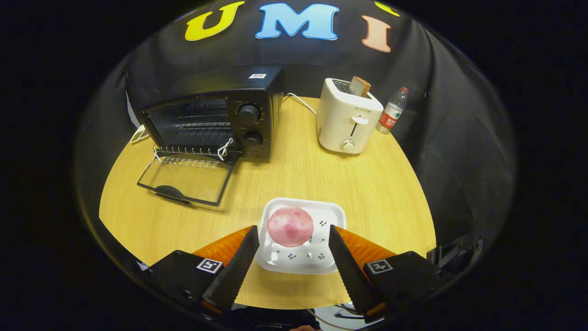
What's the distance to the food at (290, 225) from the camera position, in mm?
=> 227
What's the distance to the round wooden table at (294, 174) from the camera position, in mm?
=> 317
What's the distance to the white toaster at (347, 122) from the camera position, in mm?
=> 298
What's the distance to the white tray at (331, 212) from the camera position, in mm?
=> 255
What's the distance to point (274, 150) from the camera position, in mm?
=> 359
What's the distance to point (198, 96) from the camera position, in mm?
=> 181
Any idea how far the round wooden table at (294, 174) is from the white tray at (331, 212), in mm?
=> 120
